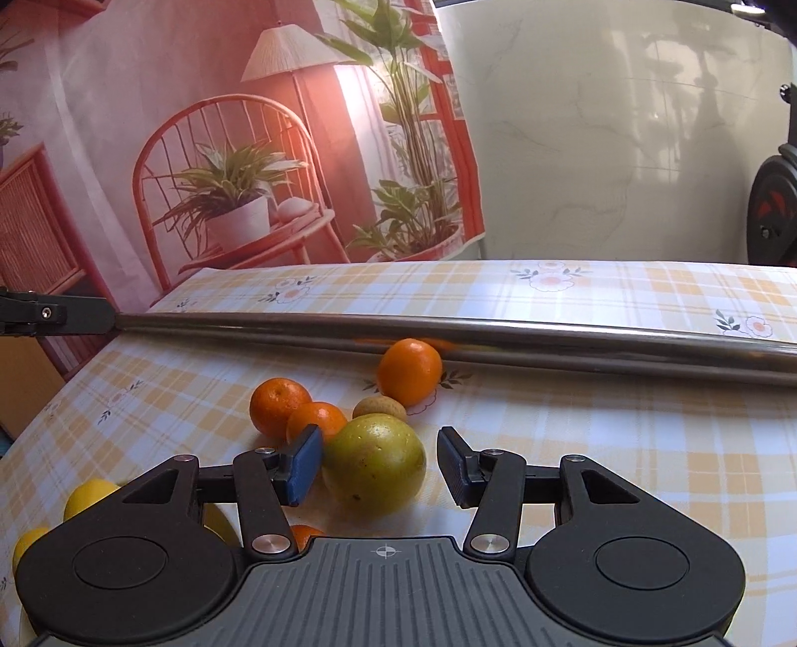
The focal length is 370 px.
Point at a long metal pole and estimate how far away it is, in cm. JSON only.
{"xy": [563, 347], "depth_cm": 19.0}
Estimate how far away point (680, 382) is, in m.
0.163
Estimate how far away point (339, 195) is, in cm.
81.9
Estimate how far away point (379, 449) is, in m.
0.120
